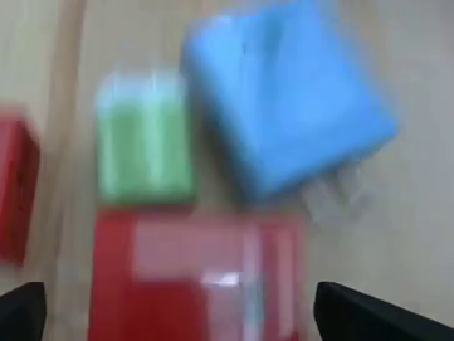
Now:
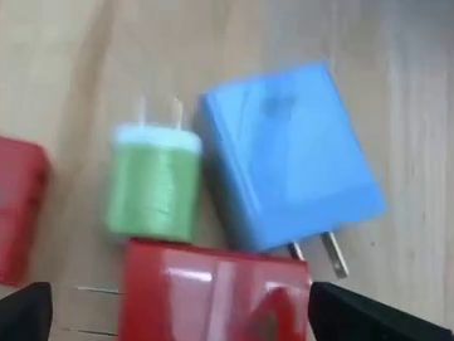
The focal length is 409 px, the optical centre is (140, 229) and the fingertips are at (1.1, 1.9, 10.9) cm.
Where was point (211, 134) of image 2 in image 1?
[199, 78]
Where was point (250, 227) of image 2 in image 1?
[251, 171]
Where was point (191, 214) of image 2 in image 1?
[189, 167]
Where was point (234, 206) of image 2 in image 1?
[232, 152]
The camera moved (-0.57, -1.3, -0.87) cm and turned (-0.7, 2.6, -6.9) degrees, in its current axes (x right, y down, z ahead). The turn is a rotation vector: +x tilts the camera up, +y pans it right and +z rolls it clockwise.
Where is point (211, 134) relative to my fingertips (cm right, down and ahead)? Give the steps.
Match in image 1: (199, 78)
Lens distortion: small
With the camera's turn undone = (199, 78) rotated by (0.7, -2.6, 6.9) degrees = (198, 80)
Shift in y = 80 - 134 = -54 px
Pixels from centre = 80 - 229 = -149 px
Depth = (focal length × move down - pixels from centre × move ahead) / shift = (409 × (-1.3) - (-149) × (-0.87)) / (-54) = (-531.7 - 129.63) / (-54) = -661.33 / (-54) = 12.2 cm
Right of the camera = (x - centre x) × depth / focal length = (211 - 140) × 12.2 / 409 = 2.1 cm
Down from the camera = (y - centre y) × depth / focal length = (134 - 229) × 12.2 / 409 = -2.8 cm
Offset = (right, down, depth) - fingertips = (2.1, -2.8, 12.2) - (1.1, 1.9, 10.9) = (1.0, -4.7, 1.3) cm
If I closed now, would that point be between the fingertips? no
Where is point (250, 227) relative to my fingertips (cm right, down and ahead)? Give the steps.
Match in image 1: (251, 171)
Lens distortion: small
With the camera's turn undone = (251, 171) rotated by (0.7, -2.6, 6.9) degrees = (238, 179)
Shift in y = 179 - 227 = -48 px
Pixels from centre = 179 - 229 = -50 px
Depth = (focal length × move down - pixels from centre × move ahead) / shift = (409 × (-1.3) - (-50) × (-0.87)) / (-48) = (-531.7 - 43.5) / (-48) = -575.2 / (-48) = 12.0 cm
Right of the camera = (x - centre x) × depth / focal length = (250 - 140) × 12.0 / 409 = 3.2 cm
Down from the camera = (y - centre y) × depth / focal length = (227 - 229) × 12.0 / 409 = -0.1 cm
Offset = (right, down, depth) - fingertips = (3.2, -0.1, 12.0) - (1.1, 1.9, 10.9) = (2.1, -2.0, 1.1) cm
If I closed now, would that point be between the fingertips? no
